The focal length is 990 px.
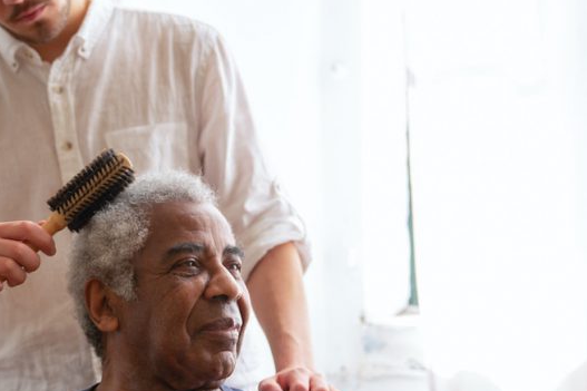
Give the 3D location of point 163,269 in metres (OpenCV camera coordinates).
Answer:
(-0.17, 0.10, 1.31)

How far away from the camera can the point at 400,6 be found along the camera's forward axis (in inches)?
90.0

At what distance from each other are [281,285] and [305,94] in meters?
0.82

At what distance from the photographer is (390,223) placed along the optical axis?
228cm

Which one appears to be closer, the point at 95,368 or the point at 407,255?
the point at 95,368

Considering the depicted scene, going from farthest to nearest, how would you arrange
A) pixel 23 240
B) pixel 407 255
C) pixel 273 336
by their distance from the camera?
pixel 407 255 > pixel 273 336 > pixel 23 240

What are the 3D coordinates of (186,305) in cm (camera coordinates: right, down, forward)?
(-14, 15, 129)

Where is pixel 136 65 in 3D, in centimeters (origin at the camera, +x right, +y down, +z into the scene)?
(-26, -22, 165)

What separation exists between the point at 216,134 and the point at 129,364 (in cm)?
45

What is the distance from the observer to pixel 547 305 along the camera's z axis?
171 centimetres

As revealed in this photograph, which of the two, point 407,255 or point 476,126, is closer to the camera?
point 476,126

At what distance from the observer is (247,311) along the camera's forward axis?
1.36 metres

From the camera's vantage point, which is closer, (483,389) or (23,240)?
(23,240)

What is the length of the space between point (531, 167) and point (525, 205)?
7cm

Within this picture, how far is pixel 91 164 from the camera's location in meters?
1.33

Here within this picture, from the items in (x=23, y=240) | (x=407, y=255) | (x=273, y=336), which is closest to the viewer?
(x=23, y=240)

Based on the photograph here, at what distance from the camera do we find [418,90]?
1.81 meters

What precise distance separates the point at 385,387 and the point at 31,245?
1145 mm

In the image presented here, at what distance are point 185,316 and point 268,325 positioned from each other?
0.27 metres

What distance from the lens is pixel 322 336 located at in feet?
7.53

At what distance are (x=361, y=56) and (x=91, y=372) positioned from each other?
107 centimetres

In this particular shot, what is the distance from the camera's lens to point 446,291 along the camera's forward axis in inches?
70.1

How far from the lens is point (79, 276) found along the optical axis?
1368mm
